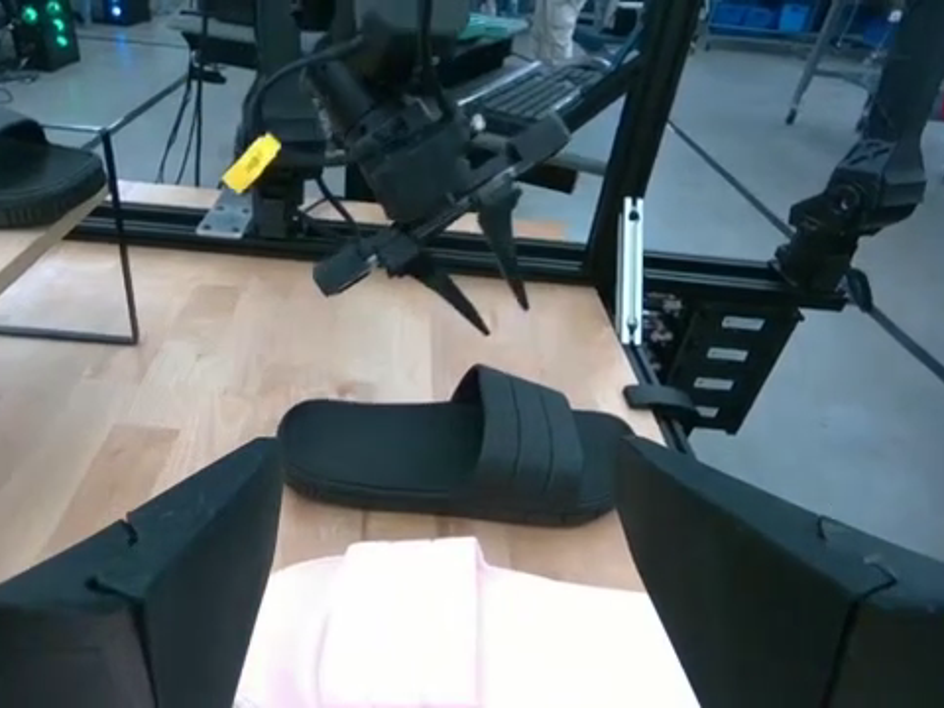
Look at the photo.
Tell me the distance between the camera and the pink slide near (374, 620). 29.0 centimeters
Tell me the gap between the fingertips and the black slide near (455, 453). 32.1 centimeters
As viewed from the wrist camera, by how much is the pink slide near (374, 620) above or below the gripper's line? 15.5 centimeters down
The pink slide near (374, 620) - right of the hand or not? Yes or no? no
